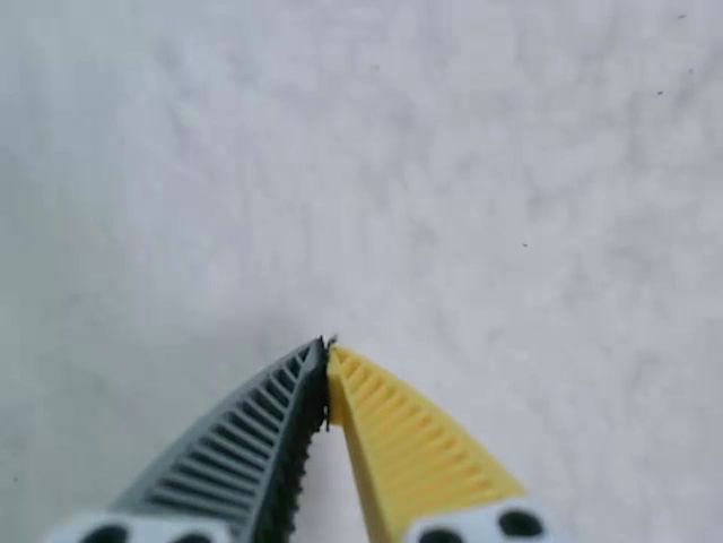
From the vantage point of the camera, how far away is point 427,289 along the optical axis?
0.141m

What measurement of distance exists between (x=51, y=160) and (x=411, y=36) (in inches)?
4.53

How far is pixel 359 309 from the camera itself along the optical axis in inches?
5.58

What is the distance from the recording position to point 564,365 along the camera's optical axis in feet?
0.445

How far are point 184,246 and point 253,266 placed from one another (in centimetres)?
2.1

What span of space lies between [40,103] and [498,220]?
0.474 ft

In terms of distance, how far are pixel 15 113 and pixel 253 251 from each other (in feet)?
0.293

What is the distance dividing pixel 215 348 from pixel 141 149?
64 mm

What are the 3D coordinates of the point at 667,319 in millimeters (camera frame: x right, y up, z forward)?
(80, -12, 135)

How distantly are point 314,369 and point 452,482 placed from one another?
0.043 metres

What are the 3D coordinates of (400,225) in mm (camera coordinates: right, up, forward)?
(11, 14, 145)

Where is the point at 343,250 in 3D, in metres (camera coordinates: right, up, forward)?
(-0.006, 0.007, 0.145)

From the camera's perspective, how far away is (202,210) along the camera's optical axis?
14.9 centimetres

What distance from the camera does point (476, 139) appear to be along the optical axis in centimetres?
14.7

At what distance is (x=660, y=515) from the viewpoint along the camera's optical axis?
0.421ft

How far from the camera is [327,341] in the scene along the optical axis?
14.1cm

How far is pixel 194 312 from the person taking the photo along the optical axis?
0.145 meters

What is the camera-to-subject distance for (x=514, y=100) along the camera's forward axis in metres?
0.148
